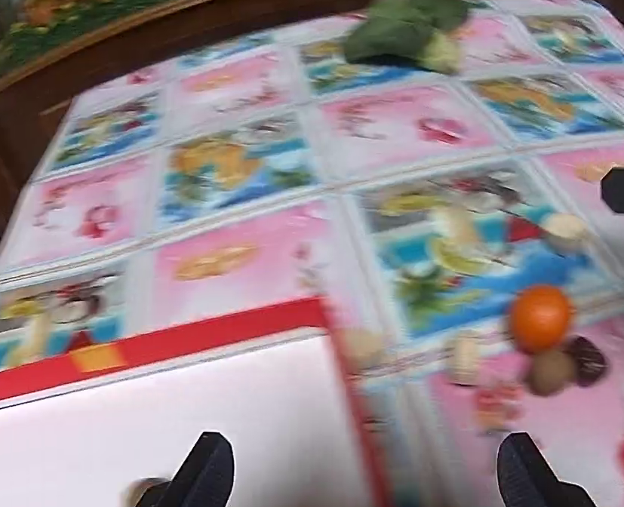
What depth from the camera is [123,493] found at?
7.37 inches

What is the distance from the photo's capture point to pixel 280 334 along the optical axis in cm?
23.4

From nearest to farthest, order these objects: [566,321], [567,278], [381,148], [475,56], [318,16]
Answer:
[566,321] < [567,278] < [381,148] < [475,56] < [318,16]

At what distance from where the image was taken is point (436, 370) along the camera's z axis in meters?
0.21

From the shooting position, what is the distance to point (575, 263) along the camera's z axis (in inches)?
9.65

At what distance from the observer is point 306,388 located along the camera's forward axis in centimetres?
21.7

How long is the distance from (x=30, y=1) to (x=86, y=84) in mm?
340

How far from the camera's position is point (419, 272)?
26.2cm

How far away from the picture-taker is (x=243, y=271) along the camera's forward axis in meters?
0.29

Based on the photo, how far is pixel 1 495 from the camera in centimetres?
18.9

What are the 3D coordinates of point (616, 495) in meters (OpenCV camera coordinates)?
(0.131, 0.102, 0.149)

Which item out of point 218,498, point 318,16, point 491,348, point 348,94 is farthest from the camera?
point 318,16

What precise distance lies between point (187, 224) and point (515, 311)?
233mm

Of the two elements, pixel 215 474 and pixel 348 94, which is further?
pixel 348 94

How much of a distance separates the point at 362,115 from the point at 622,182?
0.28 m

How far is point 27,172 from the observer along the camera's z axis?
130.1cm

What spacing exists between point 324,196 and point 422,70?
23.0cm

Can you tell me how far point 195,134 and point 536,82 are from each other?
0.34m

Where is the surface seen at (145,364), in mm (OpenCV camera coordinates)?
(-90, 56, 231)

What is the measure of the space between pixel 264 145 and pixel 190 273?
0.478ft

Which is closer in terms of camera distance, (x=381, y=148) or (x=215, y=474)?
(x=215, y=474)

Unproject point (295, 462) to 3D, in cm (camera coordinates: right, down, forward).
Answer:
(-0.9, 9.1, 19.0)

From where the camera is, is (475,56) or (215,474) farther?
(475,56)
